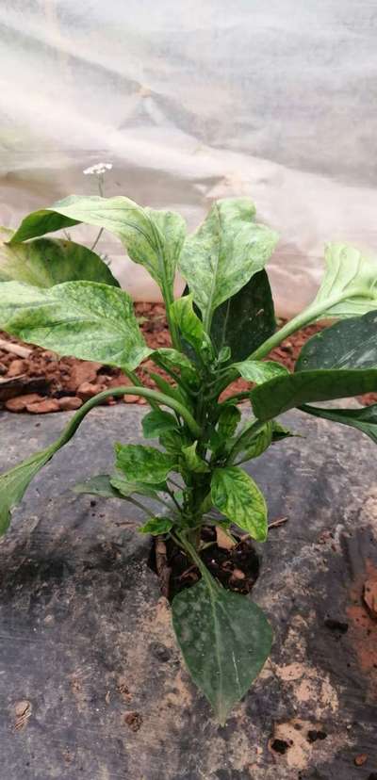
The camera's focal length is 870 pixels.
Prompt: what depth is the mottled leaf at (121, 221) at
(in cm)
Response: 59.1

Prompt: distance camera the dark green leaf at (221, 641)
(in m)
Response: 0.579

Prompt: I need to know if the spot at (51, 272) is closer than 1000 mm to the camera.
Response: Yes.

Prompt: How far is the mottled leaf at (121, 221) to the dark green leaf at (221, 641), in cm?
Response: 29.0

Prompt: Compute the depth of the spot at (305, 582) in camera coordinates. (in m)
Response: 0.676

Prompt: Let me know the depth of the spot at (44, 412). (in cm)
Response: 87.7

